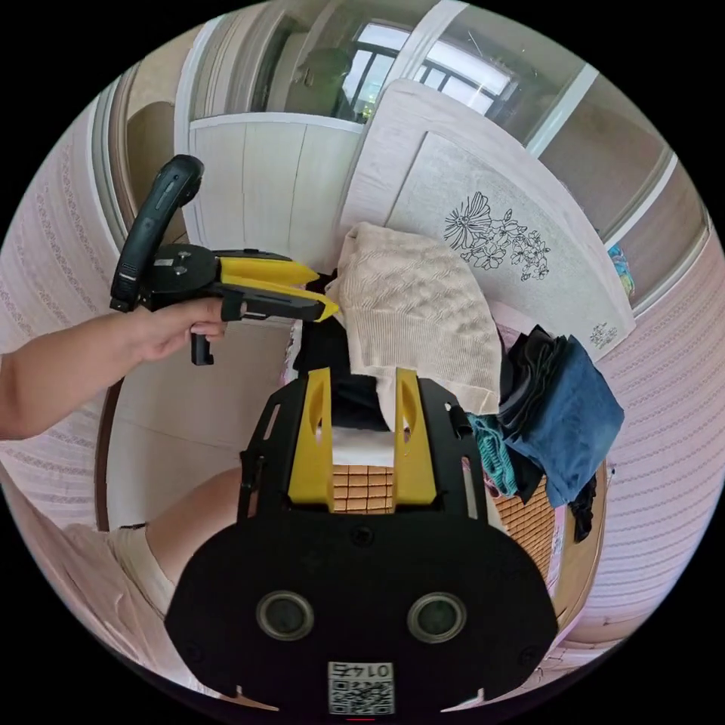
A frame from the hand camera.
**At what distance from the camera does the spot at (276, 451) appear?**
roughly 7.1 centimetres

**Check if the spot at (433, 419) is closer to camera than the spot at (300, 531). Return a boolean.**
false

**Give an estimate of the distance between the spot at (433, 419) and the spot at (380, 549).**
roughly 5.4 centimetres

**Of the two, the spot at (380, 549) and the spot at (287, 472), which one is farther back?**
the spot at (287, 472)

